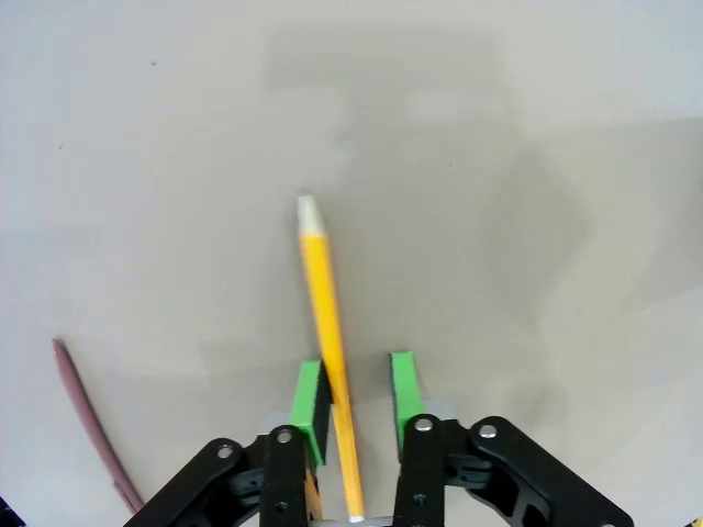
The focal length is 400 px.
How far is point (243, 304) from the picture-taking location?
15.4 cm

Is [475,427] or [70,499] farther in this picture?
[70,499]

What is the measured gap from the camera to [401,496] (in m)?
0.081

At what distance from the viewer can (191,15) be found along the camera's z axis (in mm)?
115

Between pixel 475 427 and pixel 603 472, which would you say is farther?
pixel 603 472

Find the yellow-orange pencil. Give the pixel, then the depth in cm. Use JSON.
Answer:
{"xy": [323, 284], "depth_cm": 14.1}

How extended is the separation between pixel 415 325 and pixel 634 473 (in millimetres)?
192

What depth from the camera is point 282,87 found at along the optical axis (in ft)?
0.409

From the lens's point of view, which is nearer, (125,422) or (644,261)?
(644,261)

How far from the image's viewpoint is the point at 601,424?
17.0cm

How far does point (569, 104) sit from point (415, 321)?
101 mm

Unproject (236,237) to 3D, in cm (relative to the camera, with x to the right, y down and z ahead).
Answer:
(-4.3, -1.2, 14.4)

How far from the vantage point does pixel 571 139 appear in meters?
0.125

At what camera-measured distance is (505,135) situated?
127 mm

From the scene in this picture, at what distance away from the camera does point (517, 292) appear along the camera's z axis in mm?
147

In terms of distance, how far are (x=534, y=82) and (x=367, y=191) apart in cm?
7.2

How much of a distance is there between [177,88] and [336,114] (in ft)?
0.197

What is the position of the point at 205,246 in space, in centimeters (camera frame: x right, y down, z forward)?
(-5.6, -0.9, 14.6)
